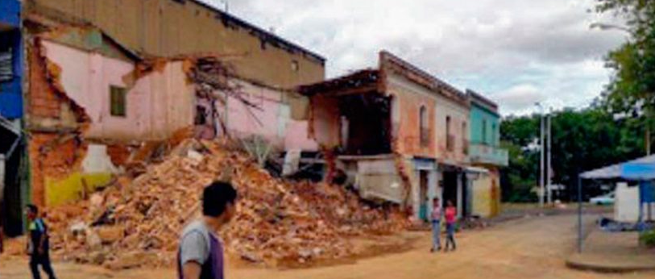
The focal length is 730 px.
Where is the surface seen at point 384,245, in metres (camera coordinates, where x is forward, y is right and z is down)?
(22.21, 1.75, 3.23)

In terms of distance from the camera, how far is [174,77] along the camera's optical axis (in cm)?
2573

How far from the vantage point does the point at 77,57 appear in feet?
76.6

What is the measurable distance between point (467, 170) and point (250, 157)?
14250 mm

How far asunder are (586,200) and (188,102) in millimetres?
48475

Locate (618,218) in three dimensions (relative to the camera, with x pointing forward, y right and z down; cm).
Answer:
(3110, 1246, 336)

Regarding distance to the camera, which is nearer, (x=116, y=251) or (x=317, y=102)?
(x=116, y=251)

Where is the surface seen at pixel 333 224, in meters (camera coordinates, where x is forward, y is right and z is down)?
(24.38, 0.19, 2.85)

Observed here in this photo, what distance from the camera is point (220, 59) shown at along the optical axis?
2657cm

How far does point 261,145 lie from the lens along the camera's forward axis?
30.8 m

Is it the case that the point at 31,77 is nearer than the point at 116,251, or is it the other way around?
the point at 116,251

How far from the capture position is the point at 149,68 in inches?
1029

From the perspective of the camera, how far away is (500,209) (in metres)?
50.9

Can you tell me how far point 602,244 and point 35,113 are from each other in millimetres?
17073

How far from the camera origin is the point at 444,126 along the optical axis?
35.9 metres

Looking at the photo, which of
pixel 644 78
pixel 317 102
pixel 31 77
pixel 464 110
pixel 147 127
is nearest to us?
pixel 644 78

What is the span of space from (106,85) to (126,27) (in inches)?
125

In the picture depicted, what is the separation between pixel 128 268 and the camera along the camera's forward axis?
16609mm

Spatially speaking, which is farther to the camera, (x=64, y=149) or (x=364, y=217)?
(x=364, y=217)

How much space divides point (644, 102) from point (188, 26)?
19.2m

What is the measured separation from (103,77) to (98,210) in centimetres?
566

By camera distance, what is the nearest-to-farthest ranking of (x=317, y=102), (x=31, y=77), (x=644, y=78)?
(x=644, y=78)
(x=31, y=77)
(x=317, y=102)

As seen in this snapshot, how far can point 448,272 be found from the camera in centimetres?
1548
